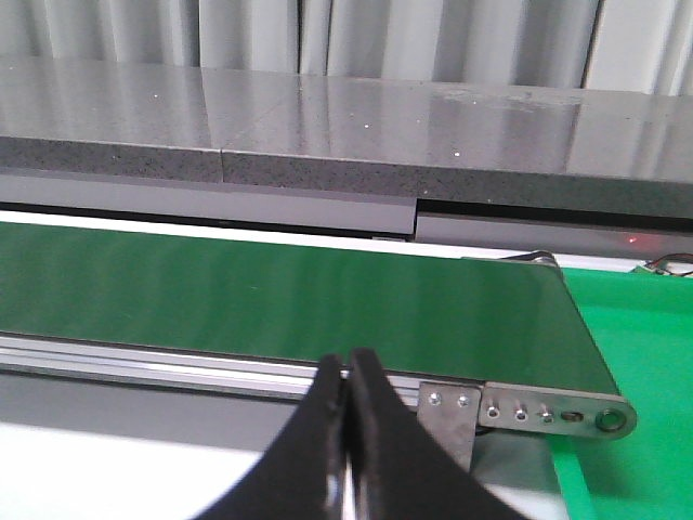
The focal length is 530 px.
distance from camera to pixel column 487, row 492 = 6.6 cm
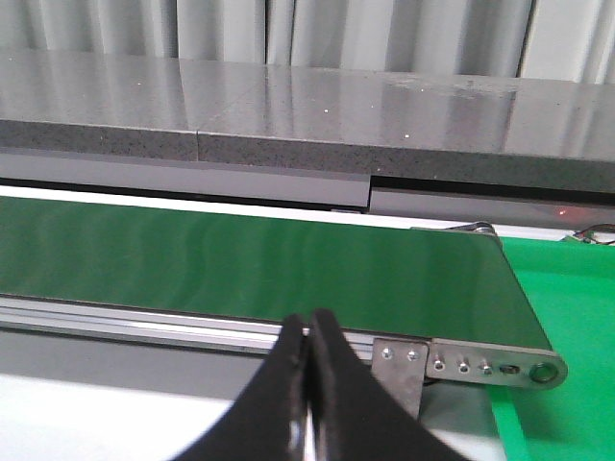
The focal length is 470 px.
distance from camera to the green tray at column 567, row 318 = 43.0 cm
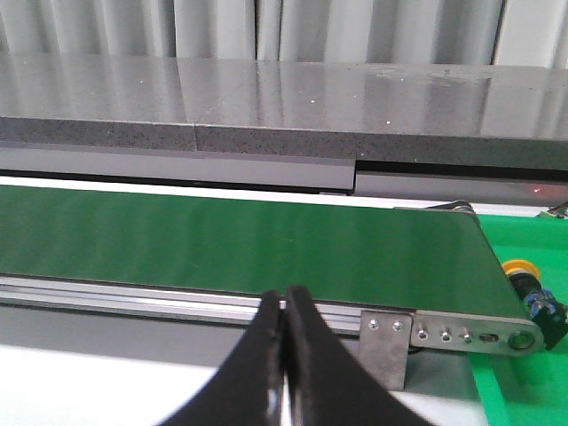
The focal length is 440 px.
distance from camera to the metal end bracket at column 461, row 333 = 28.7 cm
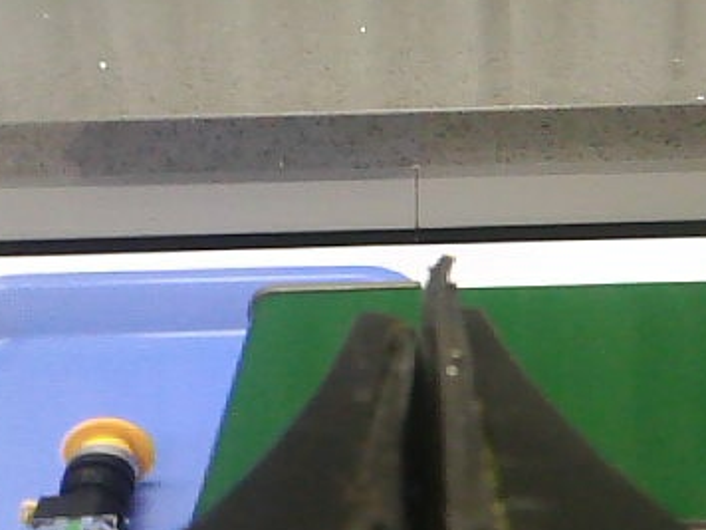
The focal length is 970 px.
distance from camera to the button at column 84, row 515 = 40.1 cm
